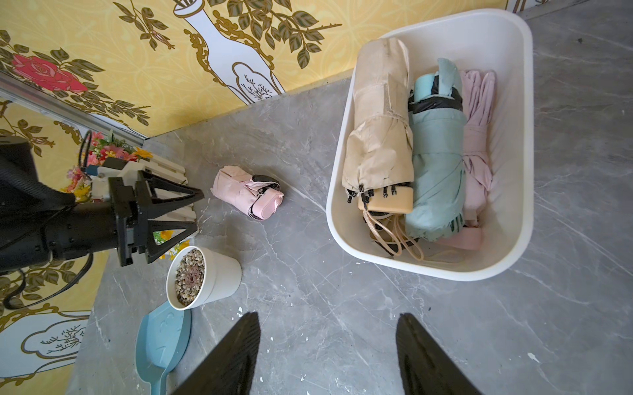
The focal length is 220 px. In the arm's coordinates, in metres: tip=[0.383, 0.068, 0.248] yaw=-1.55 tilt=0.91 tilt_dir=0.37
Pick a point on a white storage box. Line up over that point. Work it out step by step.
White storage box: at (484, 39)
Going straight down, the gripper lands at: (396, 303)
Offset right in the image ≈ 0.128 m
Offset up in the image ≈ 0.236 m
Image right, in the arm's axes = (cos(yaw), sin(yaw)) = (cos(-1.55), sin(-1.55)) = (0.021, -1.000)
Image up, in the arm's axes = (-sin(yaw), cos(yaw)) = (1.000, 0.021)
Move = offset right × image right + offset up × image up = 0.128 × (0.021, -1.000) + 0.236 × (1.000, 0.021) = (0.239, -0.123) m
Goal = tip + move = (0.383, 0.068) + (0.239, -0.123) = (0.622, -0.055) m
Distance to move = √(0.239² + (-0.123)²) = 0.269 m
Lined up to begin with (within 0.02 m)? 0.269 ≥ 0.02, so no
